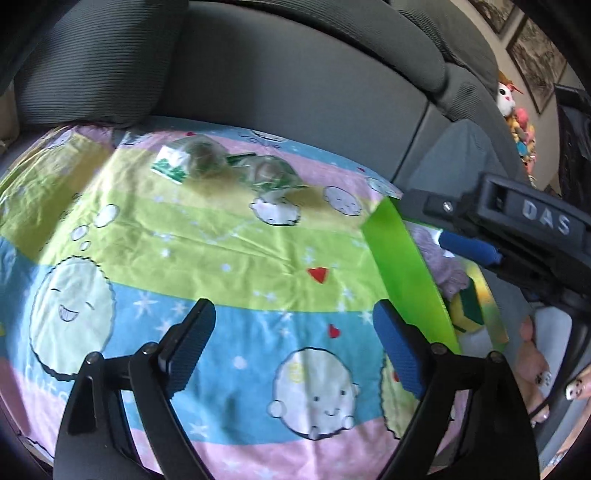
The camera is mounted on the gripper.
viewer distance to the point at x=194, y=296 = 18.9 cm.
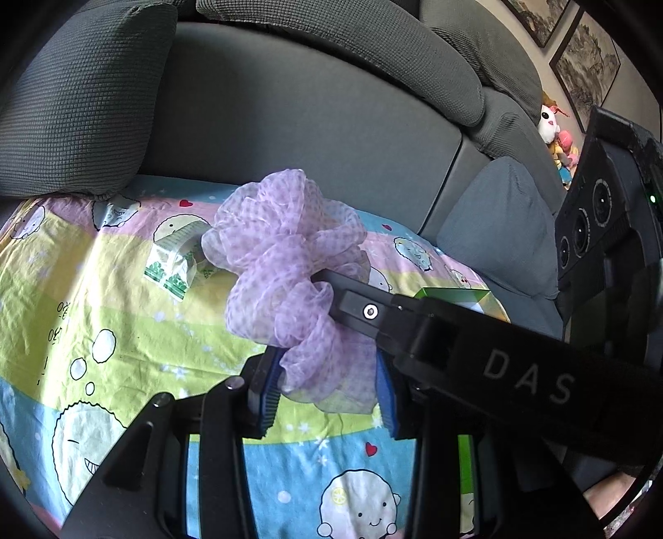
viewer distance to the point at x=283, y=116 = 42.5 cm.
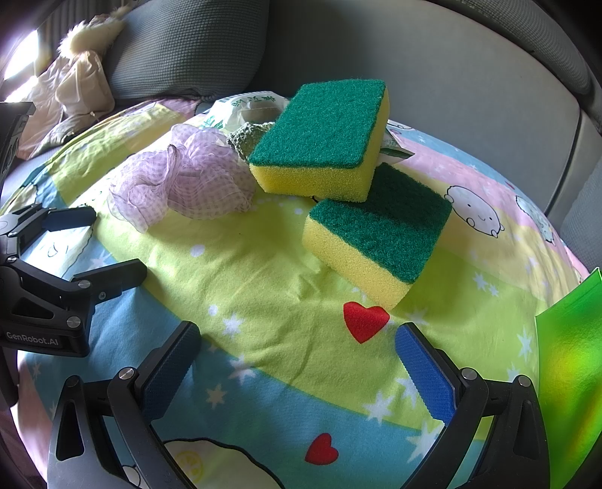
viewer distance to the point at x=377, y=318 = 11.1 cm.
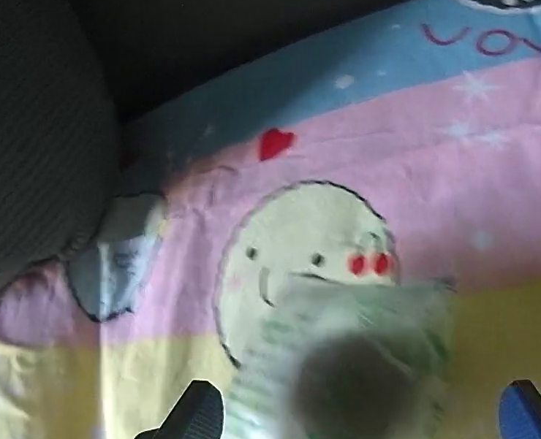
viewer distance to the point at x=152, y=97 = 36.1 cm.
